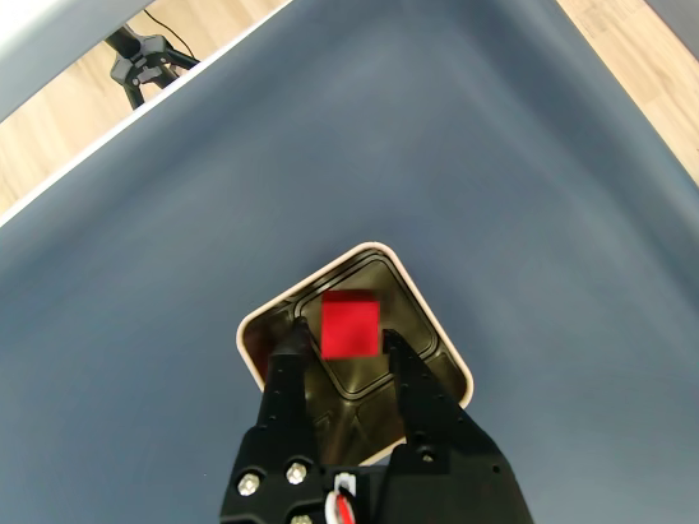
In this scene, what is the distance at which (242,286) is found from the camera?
0.653 ft

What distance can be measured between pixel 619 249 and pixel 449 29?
0.549ft

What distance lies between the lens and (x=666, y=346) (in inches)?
6.54

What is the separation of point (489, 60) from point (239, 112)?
162 millimetres

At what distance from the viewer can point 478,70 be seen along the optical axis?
0.190 m

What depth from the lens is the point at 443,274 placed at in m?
0.183

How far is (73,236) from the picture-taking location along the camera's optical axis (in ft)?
0.709

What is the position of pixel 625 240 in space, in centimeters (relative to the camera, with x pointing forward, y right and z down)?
(17.2, 15.7, -1.2)

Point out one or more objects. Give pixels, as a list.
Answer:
- container (436, 338)
- red cube (351, 324)

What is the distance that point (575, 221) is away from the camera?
0.578ft

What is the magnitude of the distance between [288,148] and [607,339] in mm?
219

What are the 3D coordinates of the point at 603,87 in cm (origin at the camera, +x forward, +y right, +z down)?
(17.5, 14.8, -10.2)

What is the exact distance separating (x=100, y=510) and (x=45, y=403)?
7.9 centimetres

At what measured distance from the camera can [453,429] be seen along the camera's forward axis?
89 millimetres

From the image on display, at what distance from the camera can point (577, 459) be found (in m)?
0.169
